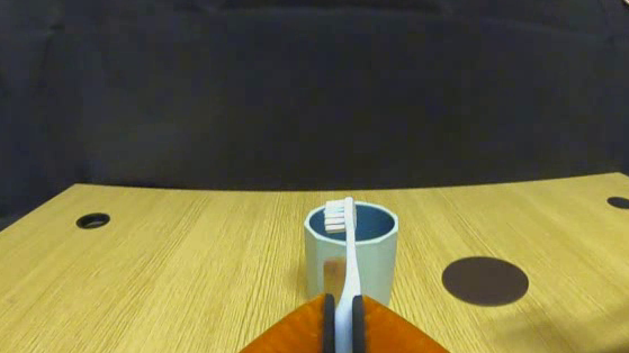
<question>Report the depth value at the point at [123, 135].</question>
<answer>21.8 inches</answer>
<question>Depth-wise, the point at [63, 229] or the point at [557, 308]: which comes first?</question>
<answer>the point at [557, 308]</answer>
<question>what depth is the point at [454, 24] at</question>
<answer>17.4 inches</answer>
